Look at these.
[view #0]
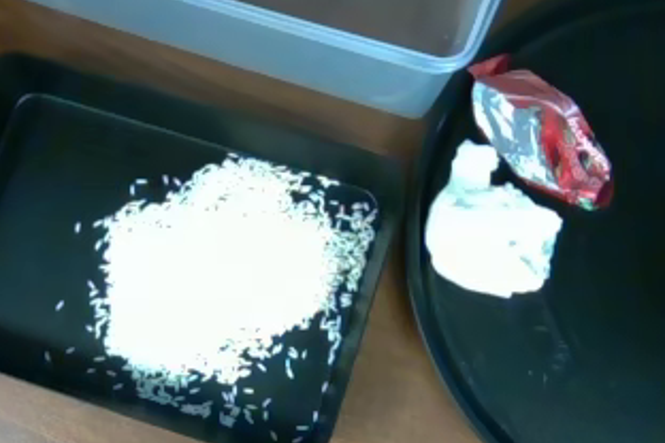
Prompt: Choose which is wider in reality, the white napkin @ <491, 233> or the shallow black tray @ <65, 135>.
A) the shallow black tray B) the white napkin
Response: A) the shallow black tray

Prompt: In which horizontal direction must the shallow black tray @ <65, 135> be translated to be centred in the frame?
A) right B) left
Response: A) right

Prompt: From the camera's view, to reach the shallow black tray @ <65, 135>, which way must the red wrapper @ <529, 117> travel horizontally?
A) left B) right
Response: A) left

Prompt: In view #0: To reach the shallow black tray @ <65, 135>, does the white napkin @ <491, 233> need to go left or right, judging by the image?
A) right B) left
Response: B) left

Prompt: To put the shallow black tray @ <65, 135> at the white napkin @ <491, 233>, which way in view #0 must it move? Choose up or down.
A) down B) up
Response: A) down

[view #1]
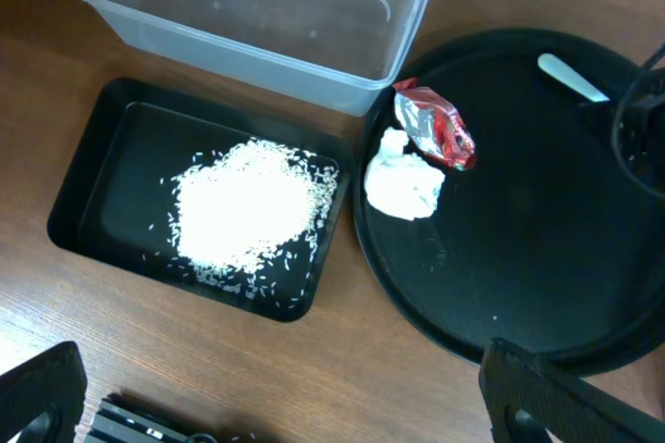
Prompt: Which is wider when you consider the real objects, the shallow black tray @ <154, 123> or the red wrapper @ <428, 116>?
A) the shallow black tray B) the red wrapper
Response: A) the shallow black tray

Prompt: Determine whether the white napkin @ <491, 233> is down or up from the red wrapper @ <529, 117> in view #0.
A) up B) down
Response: B) down

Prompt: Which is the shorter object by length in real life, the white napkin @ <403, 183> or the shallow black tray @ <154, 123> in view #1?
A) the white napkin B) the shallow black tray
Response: A) the white napkin

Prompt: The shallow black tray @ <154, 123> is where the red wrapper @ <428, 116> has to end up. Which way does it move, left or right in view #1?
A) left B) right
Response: A) left

